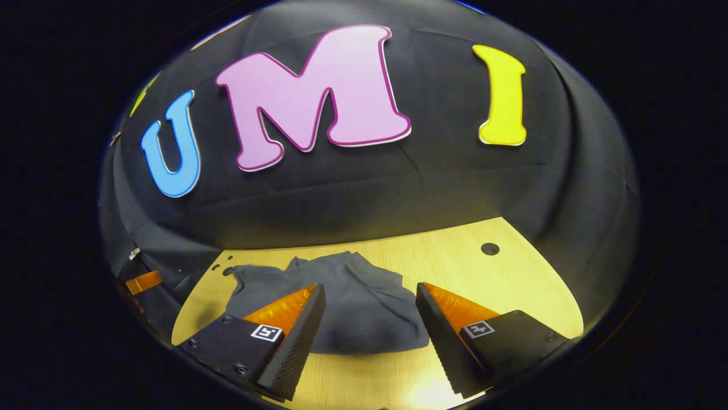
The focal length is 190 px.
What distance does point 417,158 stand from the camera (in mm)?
337

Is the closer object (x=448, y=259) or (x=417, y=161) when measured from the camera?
(x=417, y=161)

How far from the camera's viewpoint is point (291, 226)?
1.513 feet

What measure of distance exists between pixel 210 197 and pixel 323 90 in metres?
0.41

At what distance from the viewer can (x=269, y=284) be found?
15.41 inches

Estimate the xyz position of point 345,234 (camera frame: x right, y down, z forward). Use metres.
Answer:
(-0.055, 0.078, 0.499)

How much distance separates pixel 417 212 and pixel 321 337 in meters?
0.39

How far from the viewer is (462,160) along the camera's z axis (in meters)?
0.34

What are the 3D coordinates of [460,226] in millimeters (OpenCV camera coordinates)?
(287, 56, 498)

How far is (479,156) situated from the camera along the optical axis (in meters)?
0.33

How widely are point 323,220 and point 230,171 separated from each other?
0.883ft

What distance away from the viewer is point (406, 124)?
28.6 centimetres

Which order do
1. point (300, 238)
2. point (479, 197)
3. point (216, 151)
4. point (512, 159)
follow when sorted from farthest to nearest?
point (300, 238) → point (479, 197) → point (512, 159) → point (216, 151)

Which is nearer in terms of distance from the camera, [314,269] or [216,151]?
[216,151]

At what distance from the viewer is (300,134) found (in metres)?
0.28

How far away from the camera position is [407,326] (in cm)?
25.2

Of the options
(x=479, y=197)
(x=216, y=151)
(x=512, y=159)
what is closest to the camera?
(x=216, y=151)

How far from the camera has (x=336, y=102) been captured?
252mm

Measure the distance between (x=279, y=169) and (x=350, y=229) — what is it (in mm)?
252

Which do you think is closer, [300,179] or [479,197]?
[300,179]

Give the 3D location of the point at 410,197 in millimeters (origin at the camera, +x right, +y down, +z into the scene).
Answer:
(105, -33, 411)

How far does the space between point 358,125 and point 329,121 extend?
5.0 cm

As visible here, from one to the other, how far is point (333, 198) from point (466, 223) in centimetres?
40.0
